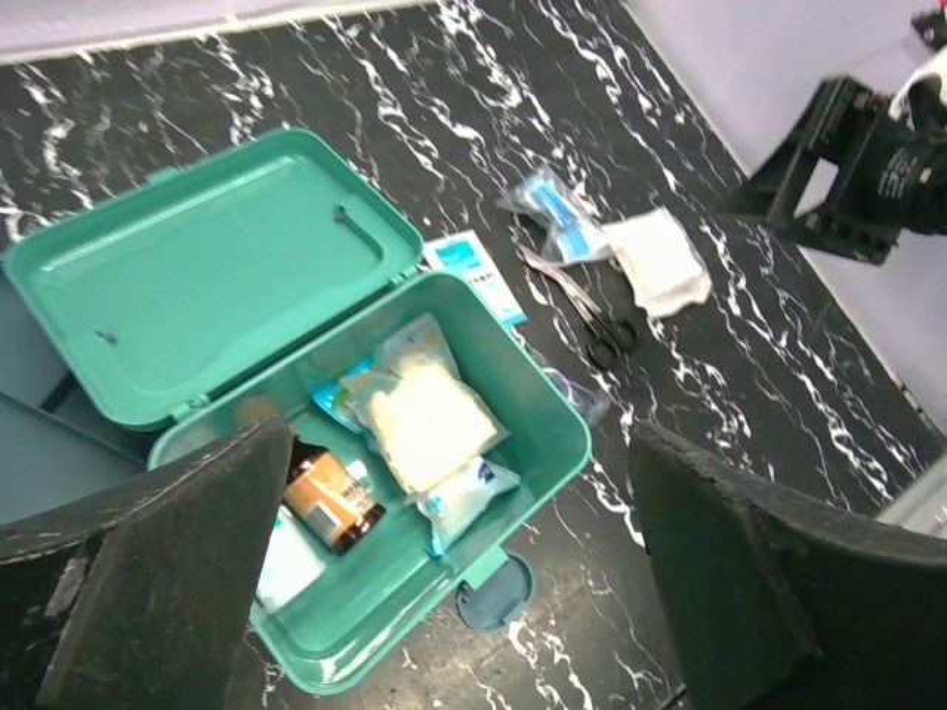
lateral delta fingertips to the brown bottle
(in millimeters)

The side offset from the fingertips to the brown bottle works out to 78 millimetres to the left.

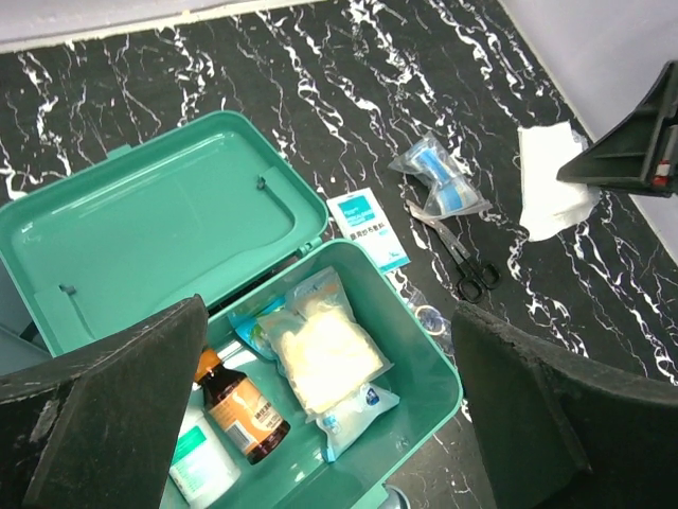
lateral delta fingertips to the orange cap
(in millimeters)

The side offset from the fingertips to the orange cap works out to 103 millimetres to the left.

